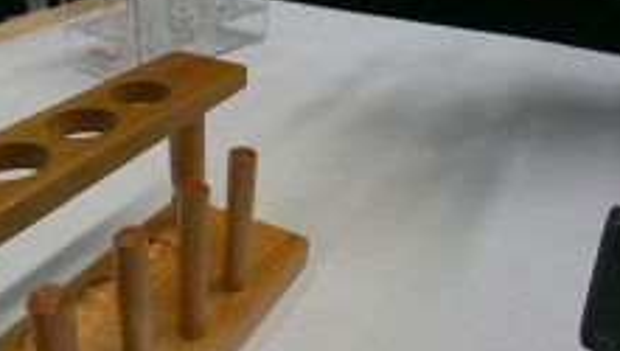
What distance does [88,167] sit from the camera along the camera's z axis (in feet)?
0.540

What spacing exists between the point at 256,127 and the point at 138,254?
24.2cm

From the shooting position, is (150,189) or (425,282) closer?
(425,282)

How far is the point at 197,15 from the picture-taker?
492 mm

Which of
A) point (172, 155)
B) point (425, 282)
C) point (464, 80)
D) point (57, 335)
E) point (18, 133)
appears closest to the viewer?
point (57, 335)

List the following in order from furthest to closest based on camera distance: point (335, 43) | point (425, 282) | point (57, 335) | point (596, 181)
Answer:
point (335, 43) > point (596, 181) > point (425, 282) > point (57, 335)

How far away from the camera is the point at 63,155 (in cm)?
16.4

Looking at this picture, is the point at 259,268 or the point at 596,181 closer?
the point at 259,268

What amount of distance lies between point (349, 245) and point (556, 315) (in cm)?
9.0

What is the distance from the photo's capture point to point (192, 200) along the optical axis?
0.580ft

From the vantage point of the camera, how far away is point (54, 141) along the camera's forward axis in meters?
0.169

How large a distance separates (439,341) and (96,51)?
0.338m

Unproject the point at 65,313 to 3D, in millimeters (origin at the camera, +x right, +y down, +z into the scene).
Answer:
(-55, 31, 130)

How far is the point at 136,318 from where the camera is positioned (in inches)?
6.40

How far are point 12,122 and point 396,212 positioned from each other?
9.63 inches

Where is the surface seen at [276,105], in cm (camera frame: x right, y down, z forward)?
(-2.4, -4.8, 42.2)

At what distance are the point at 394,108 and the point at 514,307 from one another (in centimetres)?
20.1

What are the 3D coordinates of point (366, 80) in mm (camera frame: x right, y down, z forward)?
(41, -72, 476)

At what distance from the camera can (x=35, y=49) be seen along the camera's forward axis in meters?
0.491

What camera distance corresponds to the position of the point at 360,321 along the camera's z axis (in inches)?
9.56

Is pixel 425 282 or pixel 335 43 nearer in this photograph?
pixel 425 282

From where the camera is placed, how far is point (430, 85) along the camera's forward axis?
18.81 inches

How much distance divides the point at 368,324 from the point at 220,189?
11.7 centimetres
